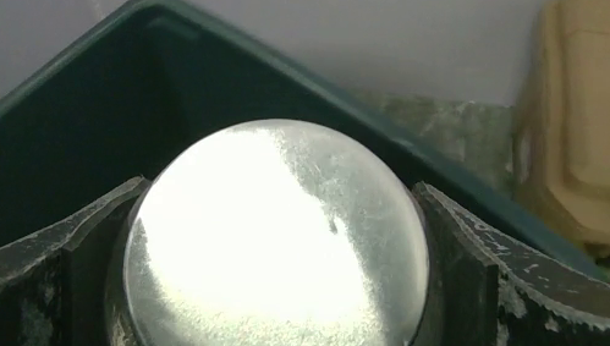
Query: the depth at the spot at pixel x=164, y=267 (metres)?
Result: Around 0.09 m.
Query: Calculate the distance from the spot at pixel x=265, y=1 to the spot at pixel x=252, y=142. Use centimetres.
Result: Straight line: 54 cm.
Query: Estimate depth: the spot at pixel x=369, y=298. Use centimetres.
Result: Roughly 9 cm from the viewpoint.
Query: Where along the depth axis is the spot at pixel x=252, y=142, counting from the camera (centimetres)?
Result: It's about 10 cm away.
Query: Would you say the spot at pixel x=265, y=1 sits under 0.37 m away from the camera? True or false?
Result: false
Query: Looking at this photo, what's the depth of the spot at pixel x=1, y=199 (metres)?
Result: That's 0.32 m.
